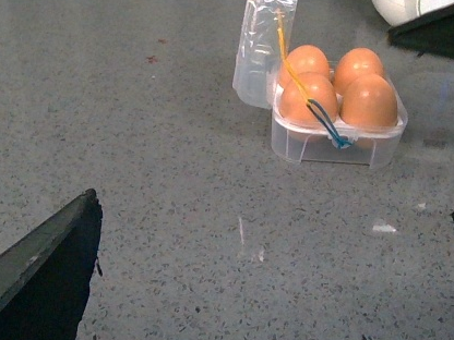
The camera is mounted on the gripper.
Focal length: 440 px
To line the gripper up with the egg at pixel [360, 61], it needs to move 8.7 cm right.
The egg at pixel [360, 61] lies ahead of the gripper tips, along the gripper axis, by 24.1 cm.
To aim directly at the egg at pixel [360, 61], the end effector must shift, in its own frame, down.
